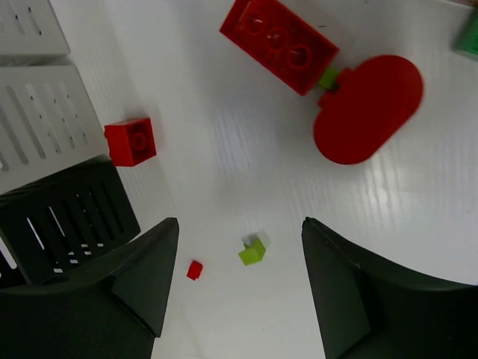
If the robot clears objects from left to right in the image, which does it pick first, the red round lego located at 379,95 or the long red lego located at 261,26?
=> the long red lego
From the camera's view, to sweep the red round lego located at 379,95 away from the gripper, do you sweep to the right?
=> yes
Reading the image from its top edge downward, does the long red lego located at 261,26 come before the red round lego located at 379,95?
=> yes
